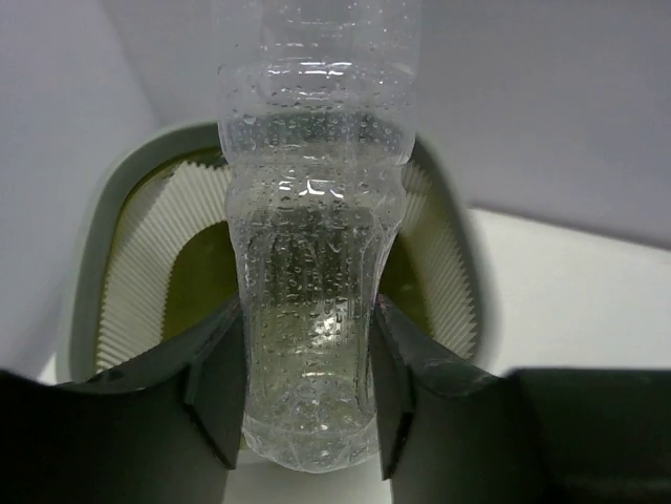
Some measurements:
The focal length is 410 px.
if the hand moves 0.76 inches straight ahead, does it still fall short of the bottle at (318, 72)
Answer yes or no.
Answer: Yes.
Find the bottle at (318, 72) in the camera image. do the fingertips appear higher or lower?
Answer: Lower.
